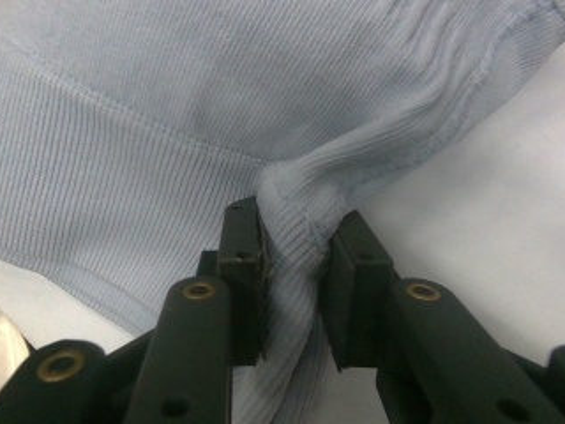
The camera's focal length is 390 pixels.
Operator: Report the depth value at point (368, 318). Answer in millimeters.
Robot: 77 millimetres
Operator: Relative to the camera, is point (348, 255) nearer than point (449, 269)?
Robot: yes
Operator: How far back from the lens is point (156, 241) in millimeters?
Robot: 114 millimetres
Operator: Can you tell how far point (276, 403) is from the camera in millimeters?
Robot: 85 millimetres
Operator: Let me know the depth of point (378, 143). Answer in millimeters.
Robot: 94 millimetres
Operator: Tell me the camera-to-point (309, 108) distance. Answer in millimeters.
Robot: 103 millimetres
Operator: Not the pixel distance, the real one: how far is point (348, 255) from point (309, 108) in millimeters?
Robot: 45 millimetres
